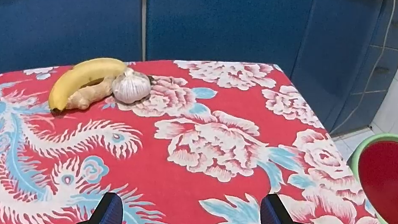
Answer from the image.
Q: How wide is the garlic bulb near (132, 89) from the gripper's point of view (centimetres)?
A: ~5.3 cm
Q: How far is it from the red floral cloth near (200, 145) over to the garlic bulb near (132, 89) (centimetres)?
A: ~12.1 cm
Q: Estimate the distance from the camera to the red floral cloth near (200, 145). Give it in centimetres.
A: ~31.3 cm
